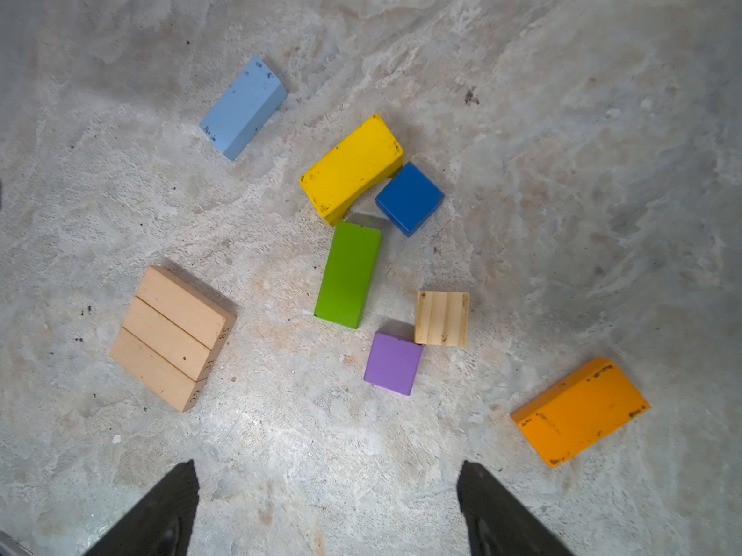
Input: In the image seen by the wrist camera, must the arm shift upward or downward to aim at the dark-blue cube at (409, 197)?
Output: up
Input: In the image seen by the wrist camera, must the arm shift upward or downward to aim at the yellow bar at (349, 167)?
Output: up
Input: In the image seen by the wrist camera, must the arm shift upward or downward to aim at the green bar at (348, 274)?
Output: up
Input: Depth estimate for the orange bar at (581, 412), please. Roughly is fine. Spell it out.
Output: seventeen centimetres
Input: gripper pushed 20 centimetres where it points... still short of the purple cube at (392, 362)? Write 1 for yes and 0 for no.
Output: 0
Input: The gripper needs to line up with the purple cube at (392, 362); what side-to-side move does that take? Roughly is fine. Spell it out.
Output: right four centimetres
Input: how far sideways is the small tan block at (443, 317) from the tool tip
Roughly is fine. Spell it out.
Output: right seven centimetres
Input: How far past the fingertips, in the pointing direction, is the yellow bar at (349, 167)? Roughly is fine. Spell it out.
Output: fourteen centimetres
